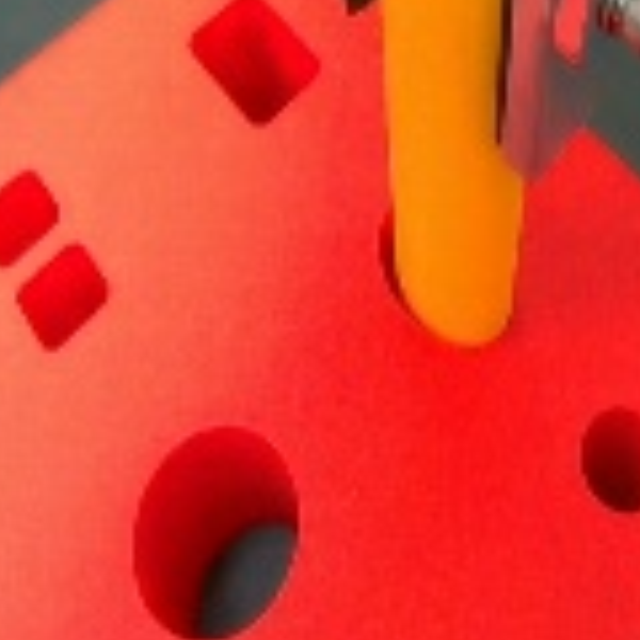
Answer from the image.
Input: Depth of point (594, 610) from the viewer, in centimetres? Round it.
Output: Depth: 17 centimetres.
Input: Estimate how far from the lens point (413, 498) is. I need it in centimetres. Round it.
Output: Depth: 18 centimetres.
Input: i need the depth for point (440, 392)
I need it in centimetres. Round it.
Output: Approximately 19 centimetres.
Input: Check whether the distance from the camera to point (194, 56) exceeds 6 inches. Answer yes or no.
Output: Yes
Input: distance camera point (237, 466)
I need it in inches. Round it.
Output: 8 inches, roughly.
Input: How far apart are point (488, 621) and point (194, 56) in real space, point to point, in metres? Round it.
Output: I'd say 0.14 metres.
